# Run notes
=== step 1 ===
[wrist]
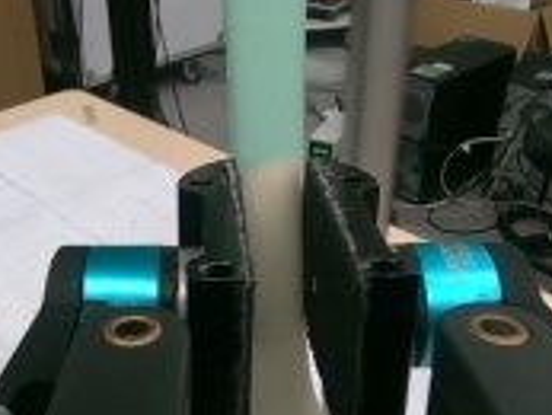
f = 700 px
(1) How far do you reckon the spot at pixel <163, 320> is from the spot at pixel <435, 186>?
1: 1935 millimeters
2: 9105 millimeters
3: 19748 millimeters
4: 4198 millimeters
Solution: 1
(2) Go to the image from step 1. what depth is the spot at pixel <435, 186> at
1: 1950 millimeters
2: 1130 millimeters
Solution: 1
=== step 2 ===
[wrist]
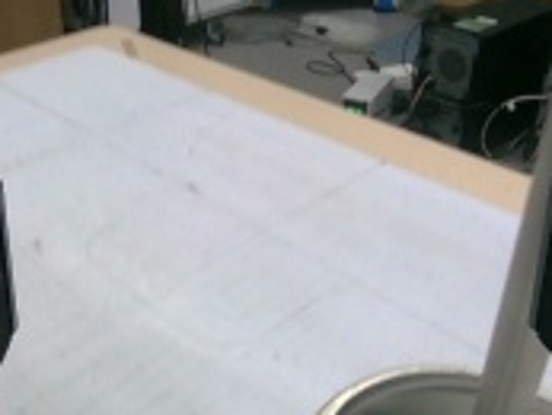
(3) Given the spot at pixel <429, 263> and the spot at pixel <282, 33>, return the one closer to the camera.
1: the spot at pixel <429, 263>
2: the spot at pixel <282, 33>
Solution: 1
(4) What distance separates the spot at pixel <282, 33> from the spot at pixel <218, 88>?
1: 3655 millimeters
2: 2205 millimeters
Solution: 2
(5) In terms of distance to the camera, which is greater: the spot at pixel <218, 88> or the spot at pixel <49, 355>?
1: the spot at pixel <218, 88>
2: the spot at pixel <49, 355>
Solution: 1
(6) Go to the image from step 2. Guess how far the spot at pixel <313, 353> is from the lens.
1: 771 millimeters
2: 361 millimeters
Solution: 2
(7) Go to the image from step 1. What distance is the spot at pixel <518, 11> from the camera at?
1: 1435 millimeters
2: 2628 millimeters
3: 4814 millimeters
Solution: 2
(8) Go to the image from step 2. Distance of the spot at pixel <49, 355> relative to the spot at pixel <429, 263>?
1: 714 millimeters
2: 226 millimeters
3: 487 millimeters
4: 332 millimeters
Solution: 2
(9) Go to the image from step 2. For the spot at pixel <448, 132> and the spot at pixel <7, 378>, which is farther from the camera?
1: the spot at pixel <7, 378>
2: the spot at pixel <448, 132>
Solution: 2
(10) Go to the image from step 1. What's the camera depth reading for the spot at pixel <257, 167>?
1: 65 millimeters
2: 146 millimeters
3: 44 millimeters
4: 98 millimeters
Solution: 4
